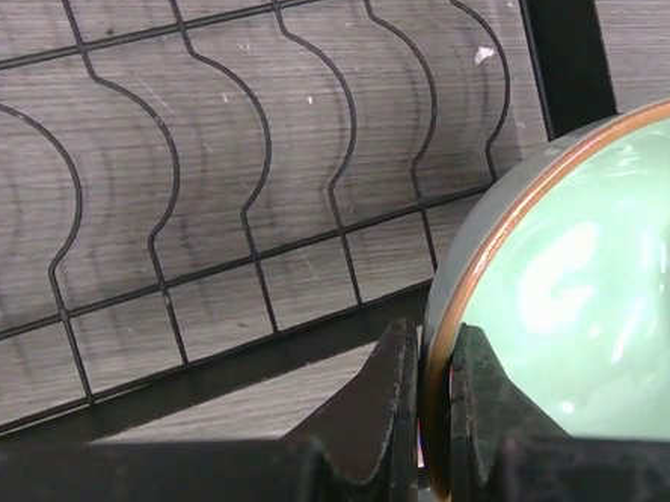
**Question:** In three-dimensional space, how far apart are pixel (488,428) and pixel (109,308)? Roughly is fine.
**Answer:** 0.22 m.

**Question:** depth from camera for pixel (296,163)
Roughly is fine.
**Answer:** 0.29 m.

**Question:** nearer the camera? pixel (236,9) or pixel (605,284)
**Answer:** Pixel (605,284).

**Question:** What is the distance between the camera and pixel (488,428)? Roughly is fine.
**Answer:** 0.08 m.

